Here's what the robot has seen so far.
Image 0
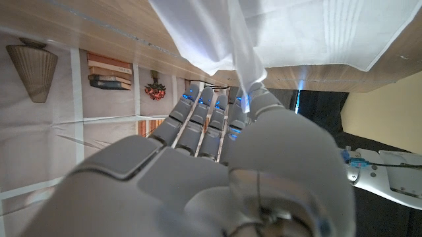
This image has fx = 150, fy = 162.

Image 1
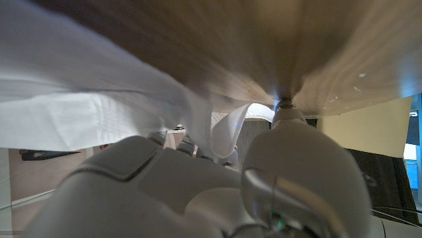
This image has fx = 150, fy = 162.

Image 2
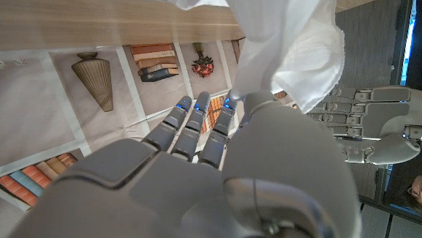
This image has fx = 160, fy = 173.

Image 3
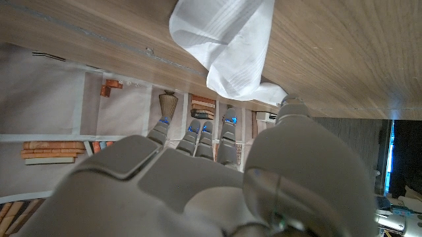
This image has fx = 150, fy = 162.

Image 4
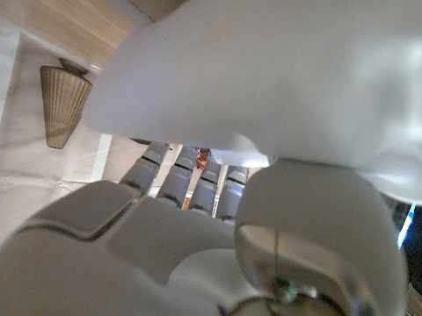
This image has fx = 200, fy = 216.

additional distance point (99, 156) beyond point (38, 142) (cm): 6.0
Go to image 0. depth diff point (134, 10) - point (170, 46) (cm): -11.7
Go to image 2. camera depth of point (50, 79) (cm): 36.2
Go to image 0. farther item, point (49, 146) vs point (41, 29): point (49, 146)
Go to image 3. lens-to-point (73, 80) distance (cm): 43.8
